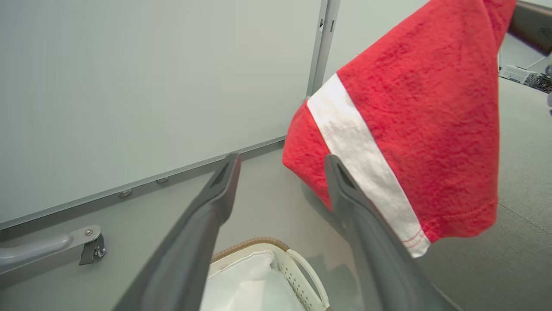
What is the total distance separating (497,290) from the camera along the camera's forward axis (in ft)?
1.028

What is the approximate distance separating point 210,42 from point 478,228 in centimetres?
58.1

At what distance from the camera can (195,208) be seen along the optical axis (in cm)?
7.4

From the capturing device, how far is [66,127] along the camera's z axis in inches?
17.08

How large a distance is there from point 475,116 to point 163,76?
563mm

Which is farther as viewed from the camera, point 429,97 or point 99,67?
point 99,67

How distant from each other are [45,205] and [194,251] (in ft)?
2.314

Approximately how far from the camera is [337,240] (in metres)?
0.590

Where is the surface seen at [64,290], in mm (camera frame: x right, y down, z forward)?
(-473, 317, 427)

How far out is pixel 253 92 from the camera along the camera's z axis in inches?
26.23

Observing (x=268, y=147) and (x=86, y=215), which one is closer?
(x=86, y=215)

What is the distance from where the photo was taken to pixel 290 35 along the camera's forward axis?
63.4 cm

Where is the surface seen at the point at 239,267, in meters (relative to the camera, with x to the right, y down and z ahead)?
(-0.073, 0.242, 0.418)

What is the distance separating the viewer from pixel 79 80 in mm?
407

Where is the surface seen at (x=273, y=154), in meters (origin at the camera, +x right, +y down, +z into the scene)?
(-0.010, 0.028, 0.875)

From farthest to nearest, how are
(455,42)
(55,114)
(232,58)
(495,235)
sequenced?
(232,58) > (55,114) > (495,235) > (455,42)

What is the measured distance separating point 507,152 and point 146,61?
29.33 inches

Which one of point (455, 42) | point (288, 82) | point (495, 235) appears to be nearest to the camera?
point (455, 42)

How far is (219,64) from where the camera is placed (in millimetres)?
557

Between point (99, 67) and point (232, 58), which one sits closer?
point (99, 67)

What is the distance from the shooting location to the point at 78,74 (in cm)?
40.1

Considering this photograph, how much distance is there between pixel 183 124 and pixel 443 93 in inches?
23.05

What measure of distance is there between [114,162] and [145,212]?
6.85 inches
